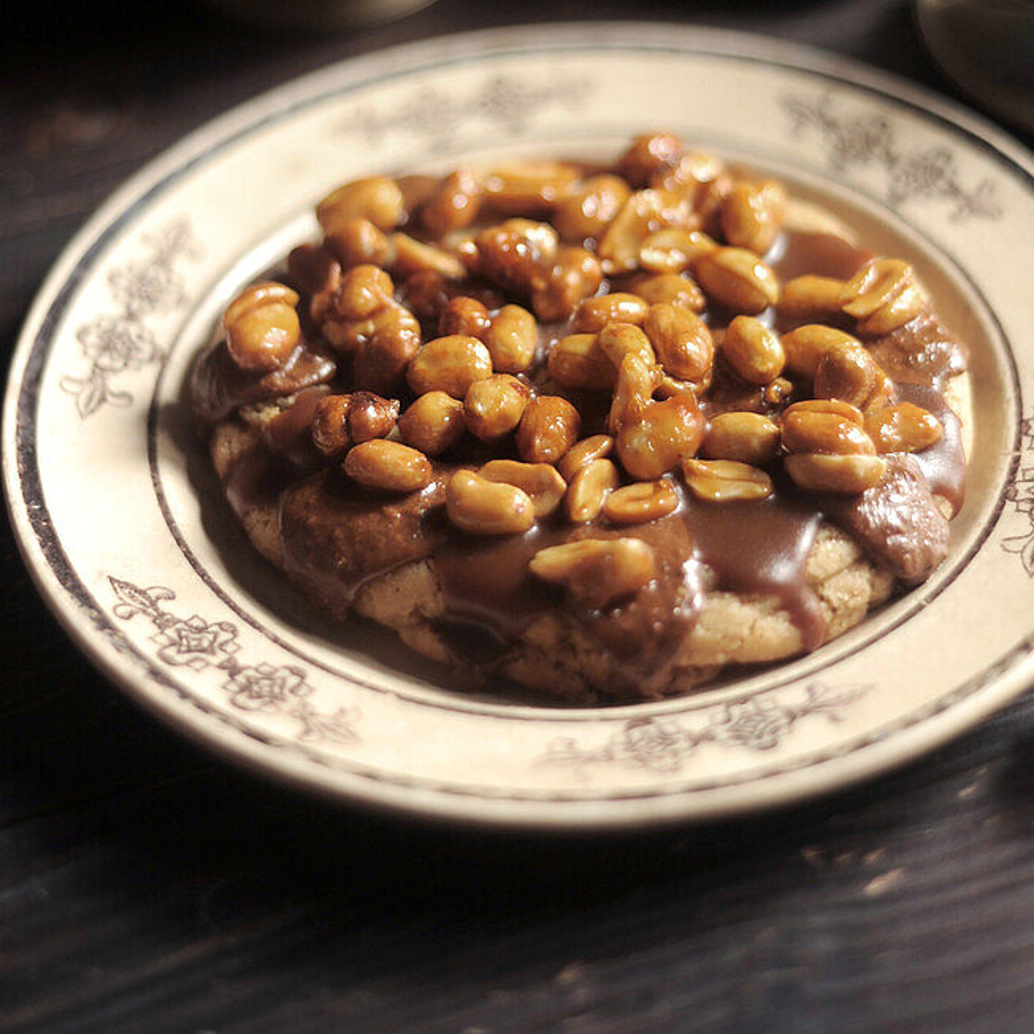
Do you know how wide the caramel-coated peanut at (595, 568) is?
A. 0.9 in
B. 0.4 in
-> B.
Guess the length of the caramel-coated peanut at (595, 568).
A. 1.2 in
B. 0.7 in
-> B.
